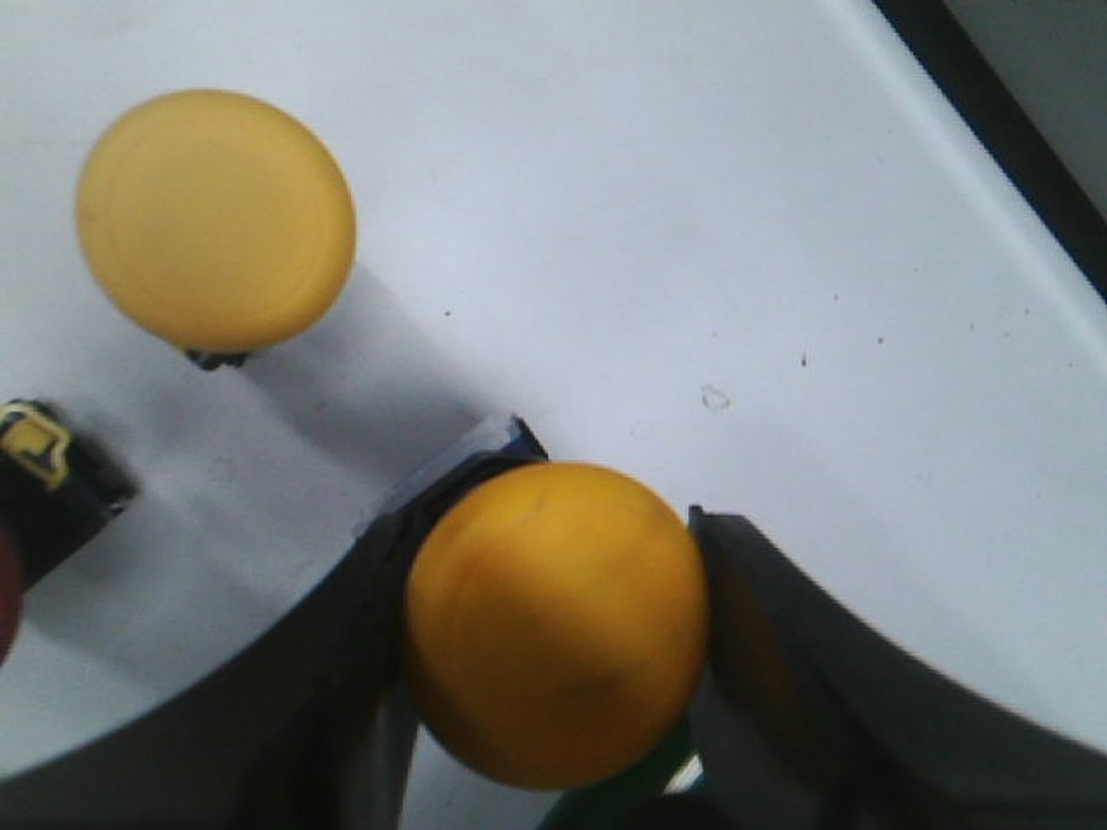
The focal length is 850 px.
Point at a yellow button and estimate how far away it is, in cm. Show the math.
Position in the image: (217, 229)
Edge pixels: (159, 334), (273, 107)
Size in pixels = √((273 − 159)² + (334 − 107)²) = 254 px
Physical size ≈ 3.7 cm
Depth = focal length × physical size ÷ size in pixels = 850 × 3.7 ÷ 254 = 12.4 cm
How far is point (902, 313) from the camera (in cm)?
25.2
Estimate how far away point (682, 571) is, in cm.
10.6
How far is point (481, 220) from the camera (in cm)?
21.3
